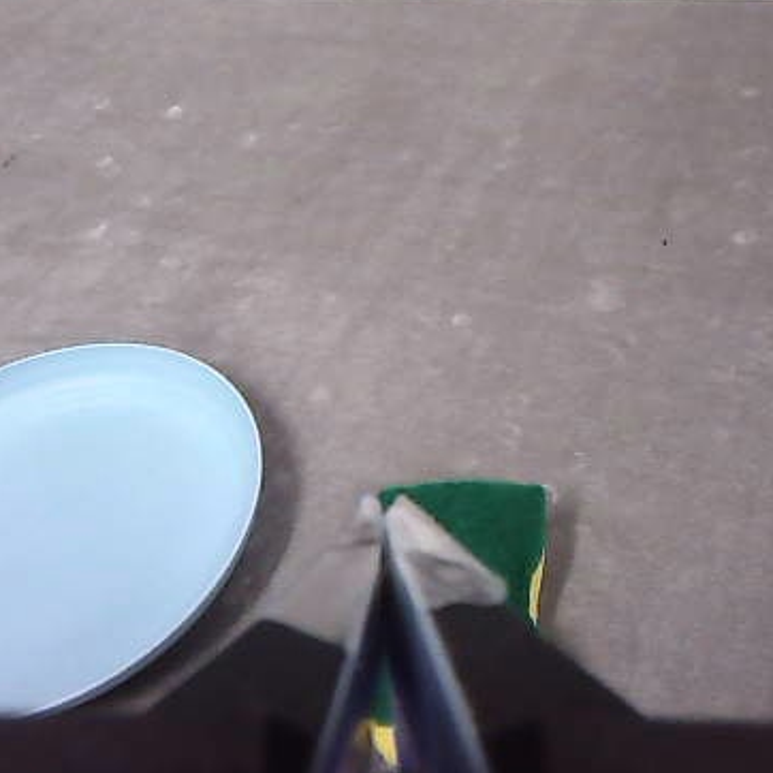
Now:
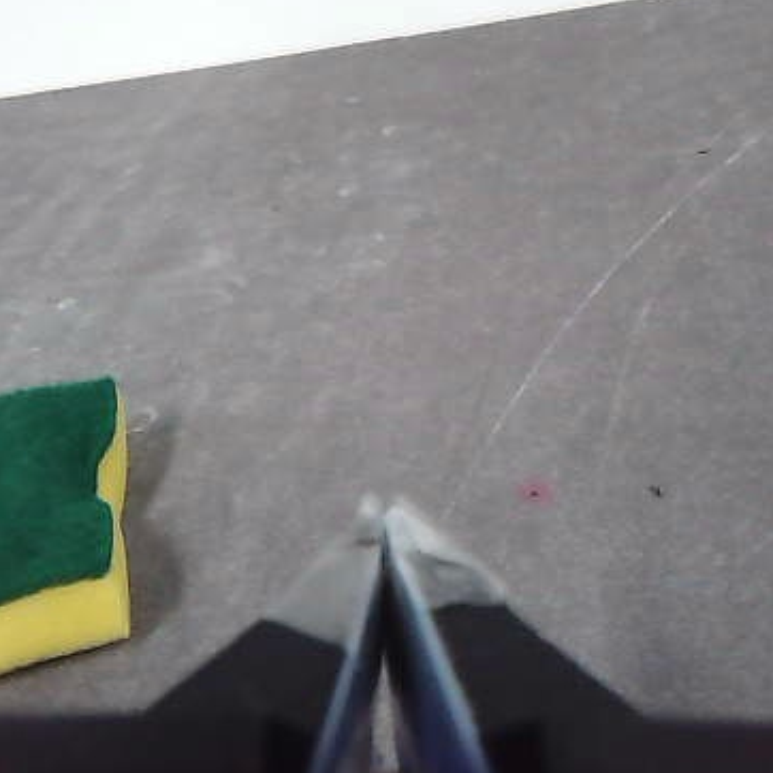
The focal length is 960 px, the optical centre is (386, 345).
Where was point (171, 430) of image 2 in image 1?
[572, 520]
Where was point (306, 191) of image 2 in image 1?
[698, 225]
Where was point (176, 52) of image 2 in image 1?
out of view
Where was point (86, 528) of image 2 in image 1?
hidden
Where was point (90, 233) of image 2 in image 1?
[476, 226]
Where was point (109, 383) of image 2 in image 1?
[547, 500]
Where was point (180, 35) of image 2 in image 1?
out of view
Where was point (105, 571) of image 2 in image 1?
hidden
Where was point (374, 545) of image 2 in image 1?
on the gripper
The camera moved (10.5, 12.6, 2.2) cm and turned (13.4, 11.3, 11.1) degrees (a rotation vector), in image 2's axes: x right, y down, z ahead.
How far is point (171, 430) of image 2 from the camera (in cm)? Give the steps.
In image 1: (572, 520)
Lens distortion: small
Without the rotation = (572, 520) rotated by (-13.4, -11.3, -11.1) degrees = (441, 736)
Disparity in y = 736 − 430 = 306 px
Pixels from centre = 736 − 345 = 391 px
Depth = (focal length × move down − pixels from centre × move ahead) / disparity = (960 × 12.6 − 391 × 2.2) / 306 = (12096 − 860.2) / 306 = 11235.8 / 306 = 36.7 cm
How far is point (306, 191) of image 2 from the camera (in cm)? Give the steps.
In image 1: (698, 225)
Lens distortion: small
Without the rotation = (698, 225) rotated by (-13.4, -11.3, -11.1) degrees = (492, 413)
Disparity in y = 413 − 191 = 222 px
Pixels from centre = 413 − 345 = 68 px
Depth = (focal length × move down − pixels from centre × move ahead) / disparity = (960 × 12.6 − 68 × 2.2) / 222 = (12096 − 149.6) / 222 = 11946.4 / 222 = 53.8 cm
